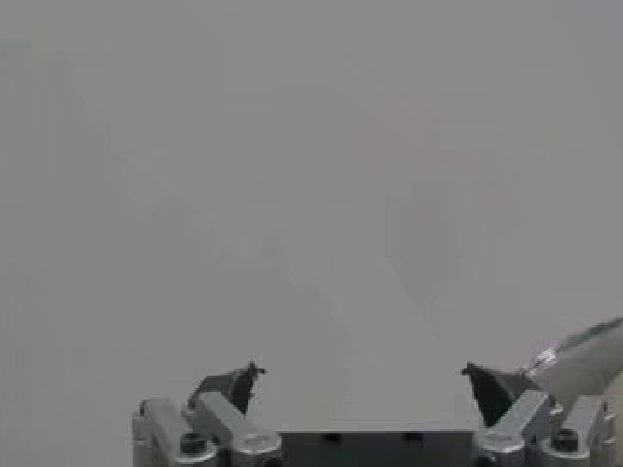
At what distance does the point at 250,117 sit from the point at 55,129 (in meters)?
0.18

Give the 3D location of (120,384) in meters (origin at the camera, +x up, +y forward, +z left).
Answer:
(-0.143, 0.538, 0.181)

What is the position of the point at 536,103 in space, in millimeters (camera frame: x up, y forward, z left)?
(136, 583, -236)

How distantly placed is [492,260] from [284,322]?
22.2 cm

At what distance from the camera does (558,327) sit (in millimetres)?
586

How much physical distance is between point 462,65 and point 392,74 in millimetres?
75

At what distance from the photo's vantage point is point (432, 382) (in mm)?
565

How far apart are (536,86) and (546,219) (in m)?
0.14

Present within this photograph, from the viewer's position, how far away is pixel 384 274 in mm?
562

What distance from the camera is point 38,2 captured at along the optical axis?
0.54m

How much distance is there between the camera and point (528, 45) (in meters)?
0.58

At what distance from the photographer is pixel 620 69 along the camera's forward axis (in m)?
0.59

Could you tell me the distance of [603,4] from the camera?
0.59 m

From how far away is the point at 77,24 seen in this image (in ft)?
1.78

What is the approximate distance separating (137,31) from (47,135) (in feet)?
0.43

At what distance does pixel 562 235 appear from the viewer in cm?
58.4

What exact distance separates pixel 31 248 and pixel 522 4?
0.55 m

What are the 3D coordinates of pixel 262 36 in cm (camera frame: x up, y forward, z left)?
(19.2, 55.8, 4.7)
